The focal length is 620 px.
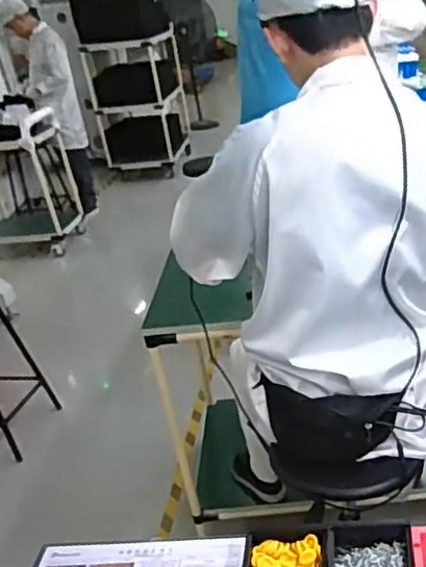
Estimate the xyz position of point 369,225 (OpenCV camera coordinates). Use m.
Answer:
(0.255, -0.092, 1.015)

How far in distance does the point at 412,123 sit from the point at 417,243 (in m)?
0.184

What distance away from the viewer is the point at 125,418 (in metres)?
2.433

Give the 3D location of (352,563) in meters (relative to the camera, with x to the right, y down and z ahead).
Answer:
(0.172, 0.348, 0.707)

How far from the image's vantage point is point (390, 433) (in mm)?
1140

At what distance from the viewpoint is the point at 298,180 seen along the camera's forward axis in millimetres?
986

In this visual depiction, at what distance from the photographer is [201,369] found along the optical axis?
229.8 cm

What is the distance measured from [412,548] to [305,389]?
19.32 inches

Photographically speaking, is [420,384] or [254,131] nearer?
[254,131]

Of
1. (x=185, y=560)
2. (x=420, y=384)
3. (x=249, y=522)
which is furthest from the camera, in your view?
(x=249, y=522)

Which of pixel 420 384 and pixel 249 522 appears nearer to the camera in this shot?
pixel 420 384

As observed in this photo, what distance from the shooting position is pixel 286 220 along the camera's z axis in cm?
99.7

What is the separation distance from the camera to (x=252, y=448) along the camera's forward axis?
1.702 m

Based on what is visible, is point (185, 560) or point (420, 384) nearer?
point (185, 560)

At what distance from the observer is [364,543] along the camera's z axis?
723mm

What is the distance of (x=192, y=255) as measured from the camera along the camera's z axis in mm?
1225

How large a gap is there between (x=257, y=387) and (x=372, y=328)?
0.887 feet

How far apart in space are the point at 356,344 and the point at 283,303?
0.166 meters

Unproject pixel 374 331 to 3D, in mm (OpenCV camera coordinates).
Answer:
(296, 85, 1110)

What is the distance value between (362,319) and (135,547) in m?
0.541

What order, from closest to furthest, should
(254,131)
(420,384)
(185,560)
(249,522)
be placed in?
(185,560) → (254,131) → (420,384) → (249,522)

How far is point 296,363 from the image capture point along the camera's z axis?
3.559 feet

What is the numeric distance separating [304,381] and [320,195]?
34.5 cm
